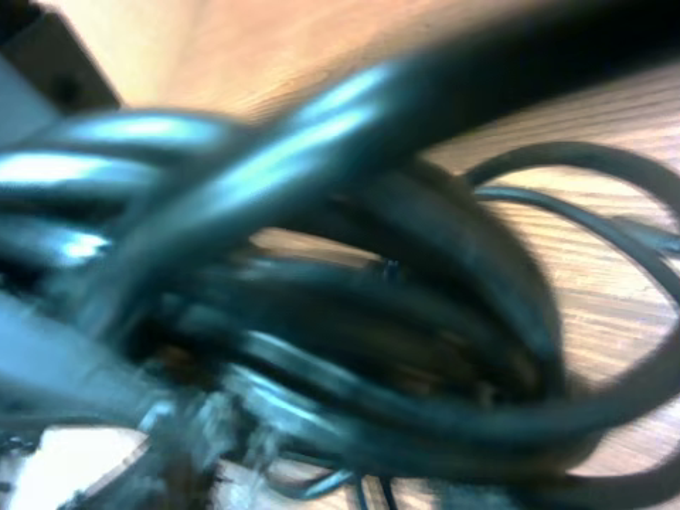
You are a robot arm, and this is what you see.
The camera is separated from the point at (609, 377) by 23.1cm.
Depth-wise, the point at (145, 99) exceeds the point at (299, 23) by 25.2cm.
Of the point at (461, 152) and the point at (575, 302), the lower depth value goes to the point at (575, 302).
The camera is separated from the point at (598, 461) by 22.2cm.
The camera is separated from the point at (638, 342) by 22.7cm.
